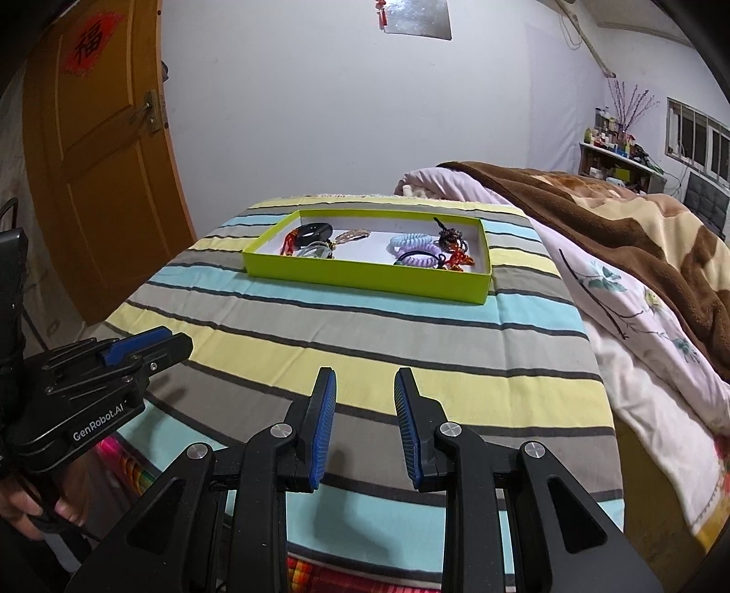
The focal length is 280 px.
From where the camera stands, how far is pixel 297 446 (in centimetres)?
7.6

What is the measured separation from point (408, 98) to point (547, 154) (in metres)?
1.146

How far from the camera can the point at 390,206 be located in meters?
0.484

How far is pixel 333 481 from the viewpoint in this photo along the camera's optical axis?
13.9 centimetres

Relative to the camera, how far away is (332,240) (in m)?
0.386

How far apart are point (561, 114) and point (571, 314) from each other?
216.6 centimetres

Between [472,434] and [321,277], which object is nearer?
[472,434]

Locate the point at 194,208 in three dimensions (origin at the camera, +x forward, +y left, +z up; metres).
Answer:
(1.213, 0.884, 0.512)

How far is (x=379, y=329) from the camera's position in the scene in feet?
0.793

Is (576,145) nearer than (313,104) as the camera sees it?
No

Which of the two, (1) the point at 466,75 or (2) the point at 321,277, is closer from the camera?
(2) the point at 321,277

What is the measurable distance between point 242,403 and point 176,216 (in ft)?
3.539

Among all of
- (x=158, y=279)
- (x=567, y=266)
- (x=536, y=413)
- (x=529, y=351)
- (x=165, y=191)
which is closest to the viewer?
(x=536, y=413)

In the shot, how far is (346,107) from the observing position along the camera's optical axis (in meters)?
1.116

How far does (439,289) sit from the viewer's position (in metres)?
0.261

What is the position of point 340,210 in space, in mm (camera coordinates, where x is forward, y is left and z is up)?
(402, 34, 143)

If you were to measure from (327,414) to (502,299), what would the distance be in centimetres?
22.5

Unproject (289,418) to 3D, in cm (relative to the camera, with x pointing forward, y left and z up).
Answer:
(8.7, 2.5, -3.8)

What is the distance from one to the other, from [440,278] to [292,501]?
216 mm

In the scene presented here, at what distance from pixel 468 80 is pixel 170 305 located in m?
1.722

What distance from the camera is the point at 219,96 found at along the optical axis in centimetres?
91.3

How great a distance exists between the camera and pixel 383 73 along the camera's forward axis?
1.034 metres

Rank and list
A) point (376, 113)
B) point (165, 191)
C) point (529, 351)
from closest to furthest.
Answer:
point (529, 351) → point (165, 191) → point (376, 113)
